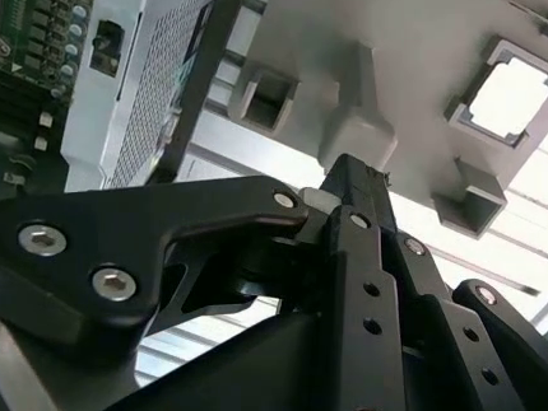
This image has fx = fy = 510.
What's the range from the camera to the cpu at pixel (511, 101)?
The depth is 32.4 cm.
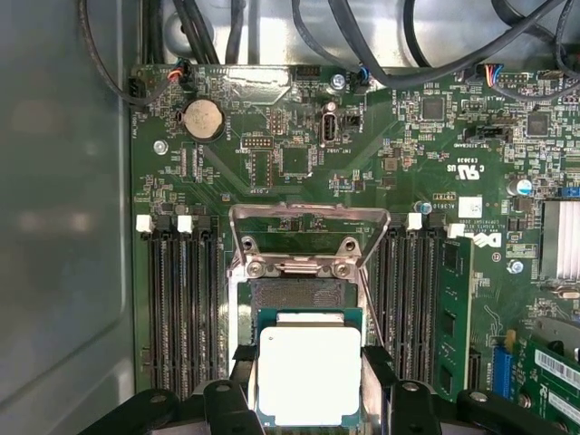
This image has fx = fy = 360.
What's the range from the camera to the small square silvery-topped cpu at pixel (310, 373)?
The depth is 14.5 cm.
